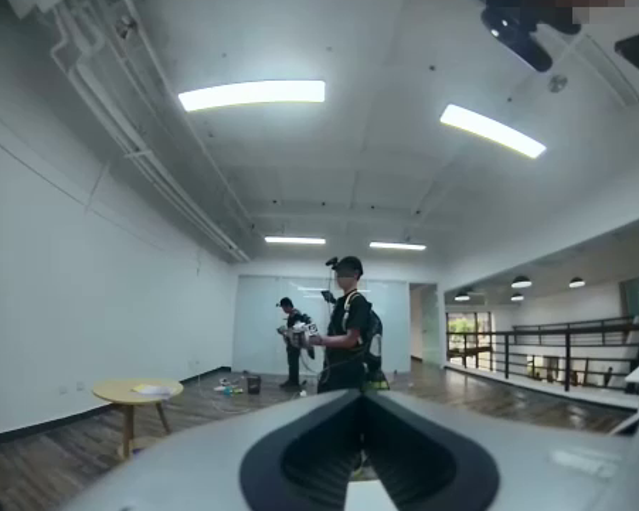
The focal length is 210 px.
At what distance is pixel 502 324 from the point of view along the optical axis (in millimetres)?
3625

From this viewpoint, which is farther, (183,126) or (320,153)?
(320,153)

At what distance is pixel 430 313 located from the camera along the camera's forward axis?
16.103ft

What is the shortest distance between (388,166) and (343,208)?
142.1 cm

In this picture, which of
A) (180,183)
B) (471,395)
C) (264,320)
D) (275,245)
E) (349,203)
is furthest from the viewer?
(275,245)

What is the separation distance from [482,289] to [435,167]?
3094mm

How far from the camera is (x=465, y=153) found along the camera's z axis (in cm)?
263.4

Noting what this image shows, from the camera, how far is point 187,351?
10.626 feet

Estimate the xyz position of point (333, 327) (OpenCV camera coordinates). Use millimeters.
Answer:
(89, 490, 1395)

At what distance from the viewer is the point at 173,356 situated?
2877 millimetres

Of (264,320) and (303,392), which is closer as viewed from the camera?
(303,392)

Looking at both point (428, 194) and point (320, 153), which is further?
point (428, 194)

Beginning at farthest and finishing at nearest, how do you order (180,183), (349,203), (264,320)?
(264,320) > (349,203) > (180,183)

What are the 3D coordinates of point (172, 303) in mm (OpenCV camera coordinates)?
(-2312, 667, 3031)

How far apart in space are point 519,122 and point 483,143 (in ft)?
1.956

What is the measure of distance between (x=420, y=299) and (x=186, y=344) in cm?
559.5

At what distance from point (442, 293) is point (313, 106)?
4.746 m

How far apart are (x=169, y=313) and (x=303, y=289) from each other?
2.780m

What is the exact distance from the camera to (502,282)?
146.96 inches

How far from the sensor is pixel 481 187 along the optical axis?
316.7 centimetres

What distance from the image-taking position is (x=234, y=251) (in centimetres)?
440.3

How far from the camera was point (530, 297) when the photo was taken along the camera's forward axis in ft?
11.621

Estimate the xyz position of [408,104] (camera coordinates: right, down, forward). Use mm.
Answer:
(962, -1828, 2168)
